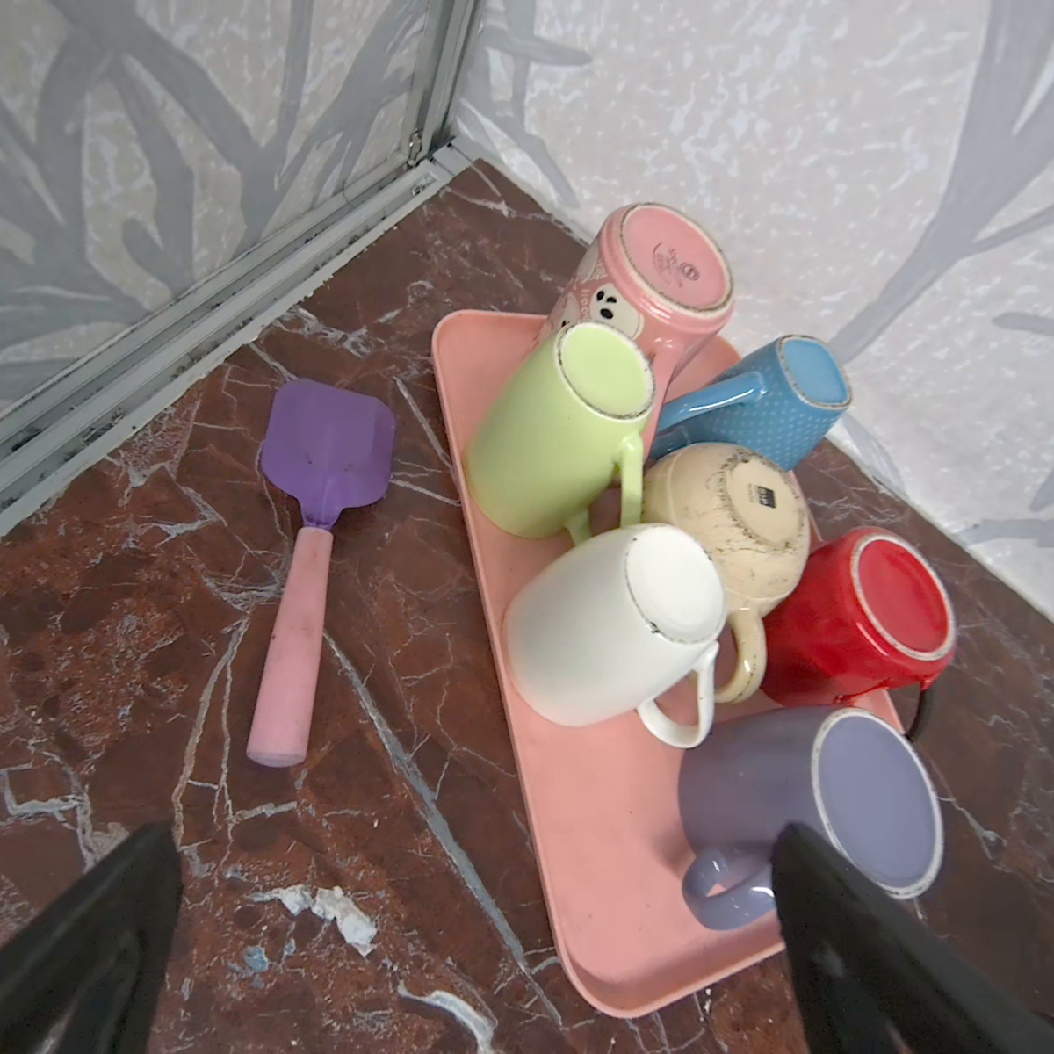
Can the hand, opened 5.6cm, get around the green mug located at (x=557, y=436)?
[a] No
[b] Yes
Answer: [a]
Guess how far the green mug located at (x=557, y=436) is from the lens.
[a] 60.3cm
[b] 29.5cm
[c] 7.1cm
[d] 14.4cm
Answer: [b]
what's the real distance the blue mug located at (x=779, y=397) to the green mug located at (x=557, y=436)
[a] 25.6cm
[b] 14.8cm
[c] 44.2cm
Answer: [b]
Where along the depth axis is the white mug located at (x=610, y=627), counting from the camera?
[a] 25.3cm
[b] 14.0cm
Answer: [a]
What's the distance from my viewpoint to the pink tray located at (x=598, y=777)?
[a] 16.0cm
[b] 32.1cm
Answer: [b]
